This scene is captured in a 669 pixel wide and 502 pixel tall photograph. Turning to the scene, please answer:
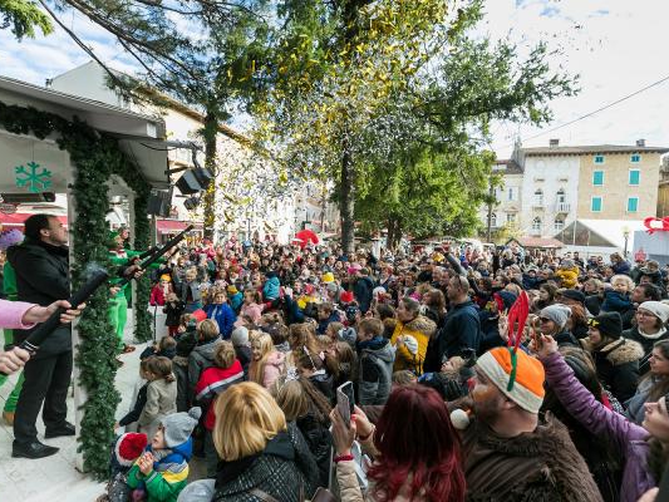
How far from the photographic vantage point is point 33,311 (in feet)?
6.81

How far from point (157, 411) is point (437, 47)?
12683mm

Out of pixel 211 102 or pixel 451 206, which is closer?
pixel 211 102

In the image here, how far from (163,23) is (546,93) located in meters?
11.4

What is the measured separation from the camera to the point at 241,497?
6.71 ft

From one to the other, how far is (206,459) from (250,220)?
17.8 meters

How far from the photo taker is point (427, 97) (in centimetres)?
1367

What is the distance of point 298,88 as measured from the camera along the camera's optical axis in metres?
8.21

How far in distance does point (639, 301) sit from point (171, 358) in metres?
6.67

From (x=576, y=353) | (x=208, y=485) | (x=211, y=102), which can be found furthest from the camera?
(x=211, y=102)

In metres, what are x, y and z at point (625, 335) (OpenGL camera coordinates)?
(3.34, -0.97, -4.73)

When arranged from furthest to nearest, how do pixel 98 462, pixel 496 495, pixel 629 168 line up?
pixel 629 168 → pixel 98 462 → pixel 496 495

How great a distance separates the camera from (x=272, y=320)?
6034 millimetres

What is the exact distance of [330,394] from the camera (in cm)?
378

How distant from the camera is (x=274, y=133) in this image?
39.2 feet

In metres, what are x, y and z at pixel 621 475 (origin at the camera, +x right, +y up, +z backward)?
(1.67, -1.30, -2.39)

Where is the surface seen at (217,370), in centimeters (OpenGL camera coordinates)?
(-114, -118, -413)

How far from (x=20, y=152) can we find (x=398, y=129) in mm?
10051

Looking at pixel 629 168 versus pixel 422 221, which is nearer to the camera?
pixel 422 221

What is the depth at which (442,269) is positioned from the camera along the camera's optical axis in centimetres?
948

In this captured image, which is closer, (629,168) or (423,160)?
(423,160)

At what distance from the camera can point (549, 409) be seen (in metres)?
2.47

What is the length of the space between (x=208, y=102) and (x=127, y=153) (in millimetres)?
1439
